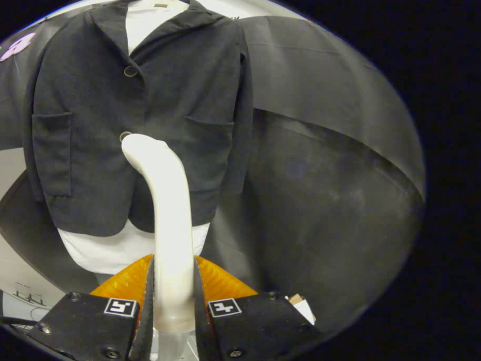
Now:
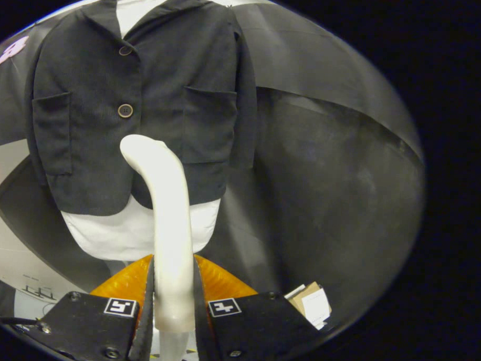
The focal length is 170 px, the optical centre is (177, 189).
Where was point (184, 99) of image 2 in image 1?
[183, 129]
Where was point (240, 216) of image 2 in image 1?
[228, 233]
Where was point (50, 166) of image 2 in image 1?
[49, 186]
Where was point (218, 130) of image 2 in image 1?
[213, 160]
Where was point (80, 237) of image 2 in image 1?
[75, 252]
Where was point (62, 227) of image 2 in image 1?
[57, 240]
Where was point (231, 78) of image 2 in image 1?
[231, 107]
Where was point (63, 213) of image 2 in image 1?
[60, 230]
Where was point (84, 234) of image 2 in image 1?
[79, 250]
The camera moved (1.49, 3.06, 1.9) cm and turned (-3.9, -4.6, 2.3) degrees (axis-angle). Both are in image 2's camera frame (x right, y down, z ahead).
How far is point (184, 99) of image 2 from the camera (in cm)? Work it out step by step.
Same point in image 1: (183, 129)
Lens distortion: too large to triangulate
Estimated depth: about 22.0 cm
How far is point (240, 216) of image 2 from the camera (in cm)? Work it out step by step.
Same point in image 1: (228, 233)
Lens distortion: too large to triangulate
Estimated depth: about 77.1 cm
